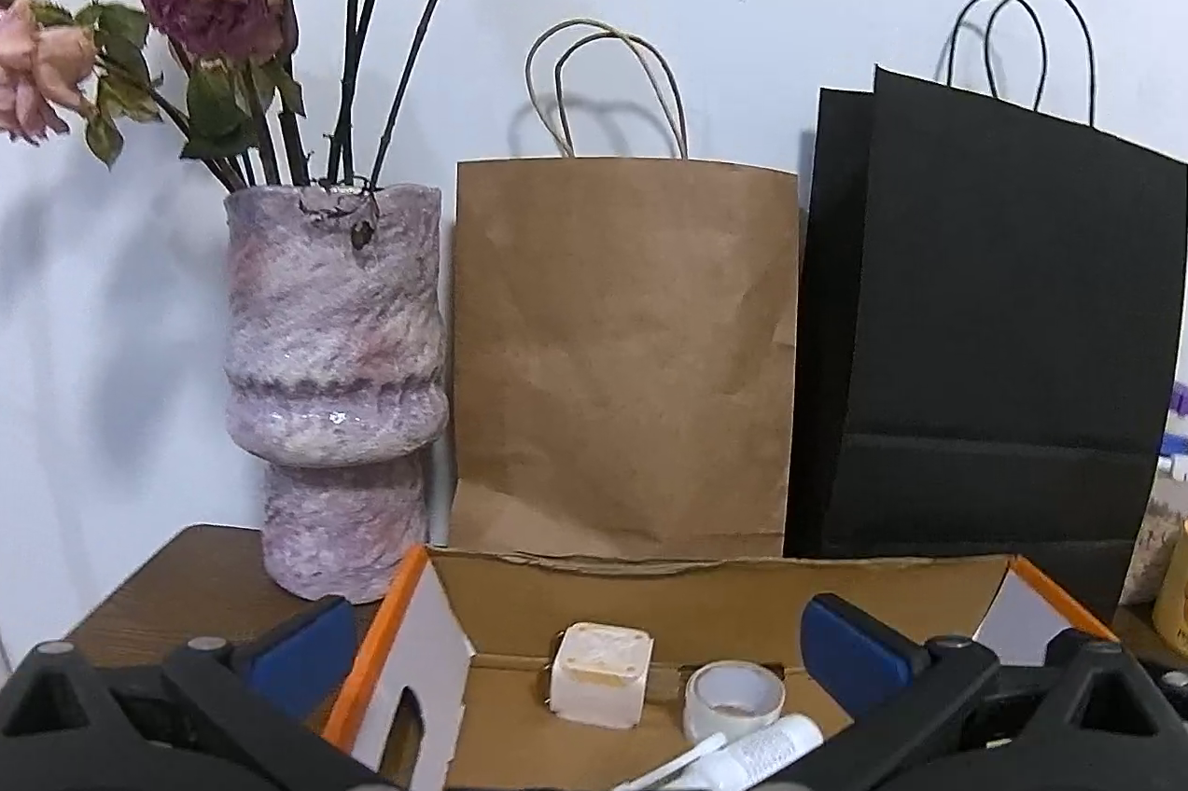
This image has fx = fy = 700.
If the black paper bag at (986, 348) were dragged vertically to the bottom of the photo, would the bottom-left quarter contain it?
no
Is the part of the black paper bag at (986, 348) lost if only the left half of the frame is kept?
yes
